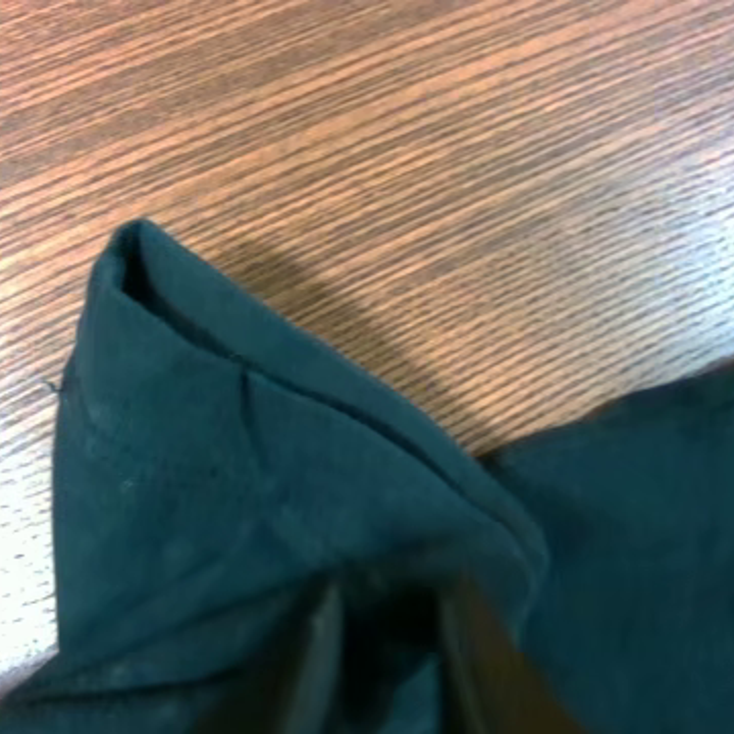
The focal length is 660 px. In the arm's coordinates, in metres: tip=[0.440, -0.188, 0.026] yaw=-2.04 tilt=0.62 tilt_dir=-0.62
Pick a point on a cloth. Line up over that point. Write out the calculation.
Cloth: pixel (211, 469)
Spot straight below the gripper: (370, 569)
Error right in the picture ≈ -0.030 m
Error up in the picture ≈ 0.019 m
Picture right, in the arm's axes = (cos(yaw), sin(yaw)) = (cos(-2.04), sin(-2.04)) = (-0.452, -0.892)
Picture up, in the arm's axes = (-sin(yaw), cos(yaw)) = (0.892, -0.452)
Move = error right * picture right + error up * picture up = -0.030 * (-0.452, -0.892) + 0.019 * (0.892, -0.452) = (0.031, 0.018) m
New position = tip + move = (0.440, -0.188) + (0.031, 0.018) = (0.471, -0.170) m
Distance to move = sqrt(0.031^2 + 0.018^2) = 0.036 m
Lined up before moving (within 0.02 m)? 0.036 >= 0.02, so no
